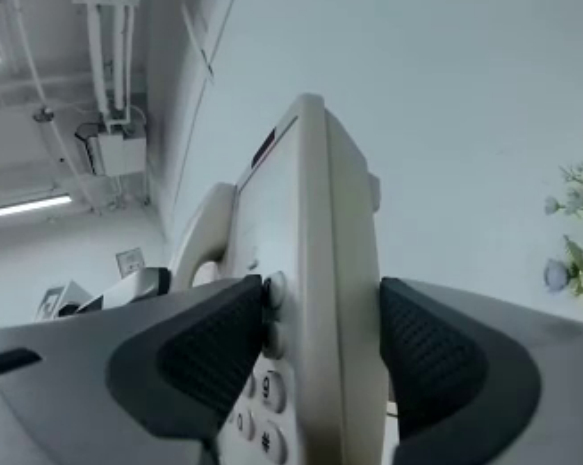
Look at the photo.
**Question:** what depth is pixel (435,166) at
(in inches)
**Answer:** 18.3 in

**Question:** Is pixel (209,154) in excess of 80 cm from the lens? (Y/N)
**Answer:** Y

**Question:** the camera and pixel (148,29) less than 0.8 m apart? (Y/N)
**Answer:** N

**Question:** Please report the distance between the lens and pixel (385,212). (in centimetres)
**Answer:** 61.6 cm

